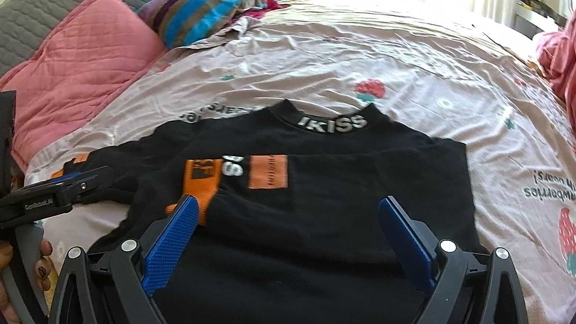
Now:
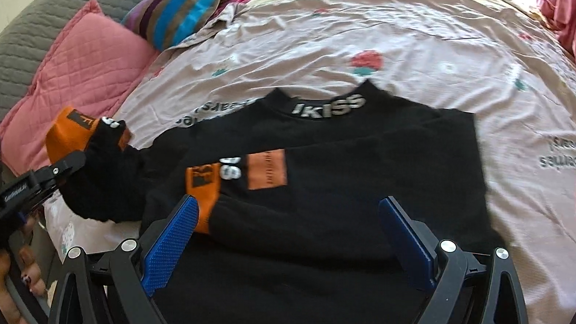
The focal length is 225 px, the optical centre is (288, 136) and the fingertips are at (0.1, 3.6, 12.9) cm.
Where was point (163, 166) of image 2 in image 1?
[161, 154]
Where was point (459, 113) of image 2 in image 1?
[453, 143]
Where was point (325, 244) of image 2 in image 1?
[322, 245]
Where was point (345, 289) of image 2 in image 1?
[338, 290]
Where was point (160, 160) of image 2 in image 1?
[158, 149]
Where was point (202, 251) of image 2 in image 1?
[194, 242]
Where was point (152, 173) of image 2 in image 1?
[148, 160]
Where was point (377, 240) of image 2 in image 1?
[371, 245]
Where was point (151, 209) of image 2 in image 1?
[144, 193]
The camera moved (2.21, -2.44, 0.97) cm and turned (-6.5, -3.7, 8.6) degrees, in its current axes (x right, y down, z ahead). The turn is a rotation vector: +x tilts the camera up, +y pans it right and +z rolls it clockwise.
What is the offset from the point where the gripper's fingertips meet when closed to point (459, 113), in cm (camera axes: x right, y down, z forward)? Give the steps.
Same point in image 1: (453, 143)
Lens distortion: large, but it mostly cancels out here
Corrected for the turn = (453, 143) rotated by (6.5, 3.7, -8.6) degrees = (475, 90)
Shift in y = 90 − 113 = -23 px
Pixels from centre = 90 − 136 = -46 px
Depth = (focal length × move down − pixels from centre × move ahead) ÷ shift = (225 × (-2.44) − (-46) × 0.97) ÷ (-23) = (-549 − (-44.62)) ÷ (-23) = -504.38 ÷ (-23) = 21.9 cm
Right of the camera ≈ 21.3 cm
Down from the camera ≈ -2.8 cm
Offset = (right, down, depth) − fingertips = (21.3, -2.8, 21.9) − (0.1, 3.6, 12.9) = (21.2, -6.4, 9.0) cm
Between the fingers? no
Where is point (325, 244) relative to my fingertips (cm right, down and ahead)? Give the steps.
Same point in image 1: (322, 245)
Lens distortion: small
Corrected for the turn = (322, 245) rotated by (6.5, 3.7, -8.6) degrees = (349, 209)
Shift in y = 209 − 244 = -35 px
Pixels from centre = 209 − 136 = 73 px
Depth = (focal length × move down − pixels from centre × move ahead) ÷ shift = (225 × (-2.44) − 73 × 0.97) ÷ (-35) = (-549 − 70.81) ÷ (-35) = -619.81 ÷ (-35) = 17.7 cm
Right of the camera ≈ 3.2 cm
Down from the camera ≈ 9.4 cm
Offset = (right, down, depth) − fingertips = (3.2, 9.4, 17.7) − (0.1, 3.6, 12.9) = (3.1, 5.8, 4.8) cm
Between the fingers? no
